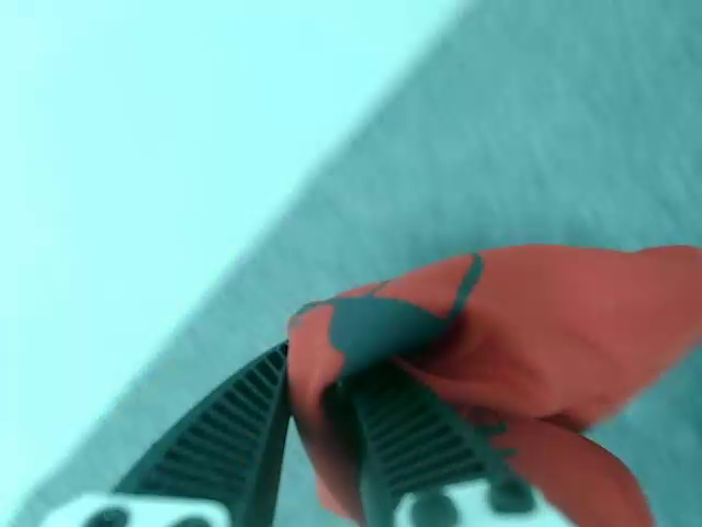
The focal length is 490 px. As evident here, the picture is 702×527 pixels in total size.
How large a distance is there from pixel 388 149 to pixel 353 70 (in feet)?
0.288

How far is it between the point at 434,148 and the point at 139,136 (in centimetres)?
27.7

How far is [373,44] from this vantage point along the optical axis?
20.38 inches

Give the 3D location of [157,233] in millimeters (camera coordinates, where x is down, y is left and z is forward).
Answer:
(-28, 172, 444)

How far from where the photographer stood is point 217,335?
0.482 m

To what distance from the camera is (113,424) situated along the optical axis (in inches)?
18.61

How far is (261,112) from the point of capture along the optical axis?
46.7 cm

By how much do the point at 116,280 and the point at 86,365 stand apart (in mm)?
84

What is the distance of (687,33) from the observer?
18.39 inches

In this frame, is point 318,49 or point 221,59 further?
point 318,49

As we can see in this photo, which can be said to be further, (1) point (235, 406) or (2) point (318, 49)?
(2) point (318, 49)

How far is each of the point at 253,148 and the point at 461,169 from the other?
0.201 m

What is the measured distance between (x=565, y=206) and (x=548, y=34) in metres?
0.233

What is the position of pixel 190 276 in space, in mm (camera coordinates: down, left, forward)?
(11, 155, 485)

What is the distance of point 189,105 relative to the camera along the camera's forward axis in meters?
0.422

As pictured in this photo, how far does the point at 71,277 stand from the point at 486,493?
418 millimetres

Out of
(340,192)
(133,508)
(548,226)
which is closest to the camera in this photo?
(133,508)

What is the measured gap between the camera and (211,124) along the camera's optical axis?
0.440 metres

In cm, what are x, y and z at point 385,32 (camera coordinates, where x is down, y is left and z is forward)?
(-24.3, -3.8, 52.1)

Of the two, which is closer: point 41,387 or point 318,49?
point 41,387

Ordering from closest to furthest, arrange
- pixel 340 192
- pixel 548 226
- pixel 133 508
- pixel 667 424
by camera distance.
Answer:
pixel 133 508, pixel 667 424, pixel 548 226, pixel 340 192

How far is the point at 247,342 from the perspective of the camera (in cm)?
46.4

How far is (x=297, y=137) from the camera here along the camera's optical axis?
503 mm
